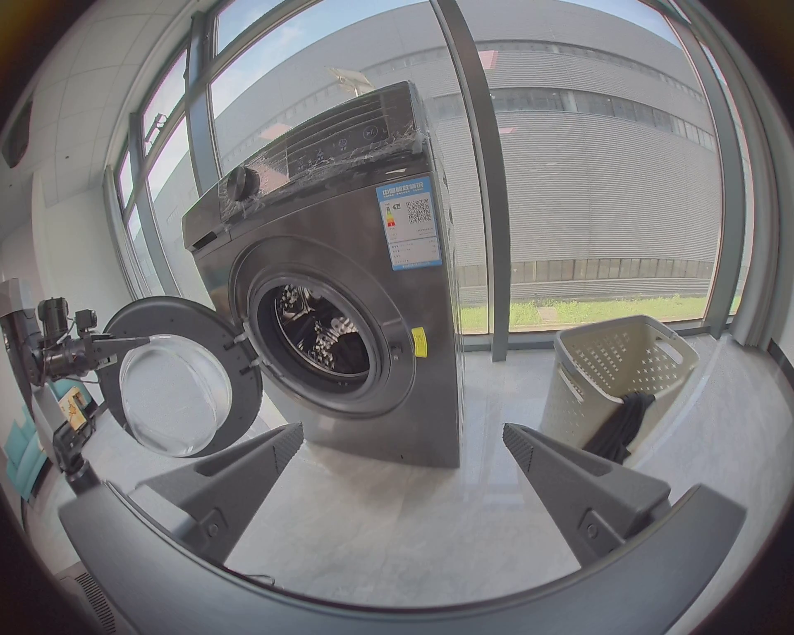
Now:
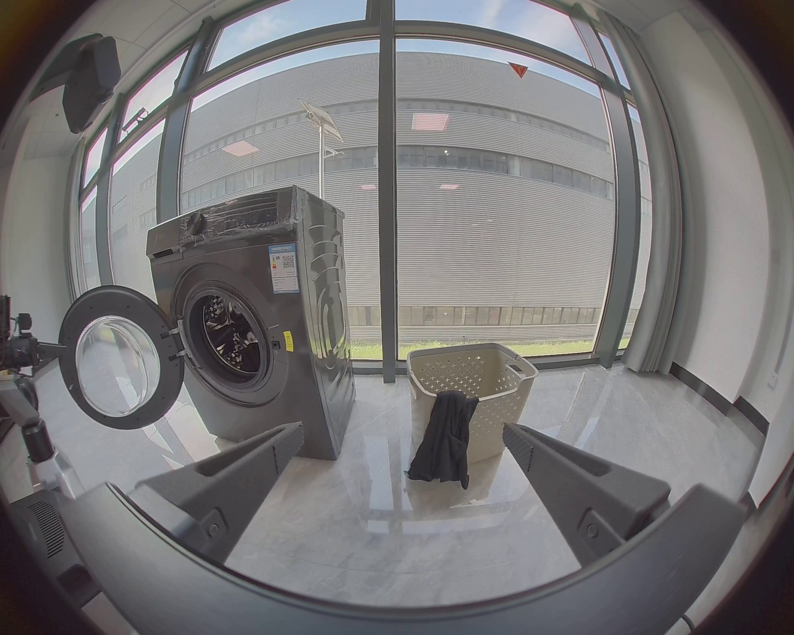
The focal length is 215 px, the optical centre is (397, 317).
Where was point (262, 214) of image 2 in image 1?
[356, 134]
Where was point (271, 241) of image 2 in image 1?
[380, 179]
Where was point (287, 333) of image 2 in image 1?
[417, 330]
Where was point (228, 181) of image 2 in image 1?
hidden
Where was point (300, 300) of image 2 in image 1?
[443, 275]
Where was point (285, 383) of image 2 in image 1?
[407, 395]
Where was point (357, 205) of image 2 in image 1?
[444, 145]
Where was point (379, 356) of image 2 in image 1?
[484, 328]
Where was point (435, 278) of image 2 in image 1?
[552, 229]
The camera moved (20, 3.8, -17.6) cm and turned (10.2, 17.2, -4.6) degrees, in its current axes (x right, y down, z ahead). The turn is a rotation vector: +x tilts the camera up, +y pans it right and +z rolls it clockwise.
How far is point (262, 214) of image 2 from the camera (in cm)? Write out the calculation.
Same point in image 1: (356, 134)
Lens distortion: too large to triangulate
Depth by eye ≈ 40.2 cm
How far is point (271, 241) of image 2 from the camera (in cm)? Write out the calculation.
Same point in image 1: (380, 179)
Lens distortion: too large to triangulate
Depth by eye ≈ 42.4 cm
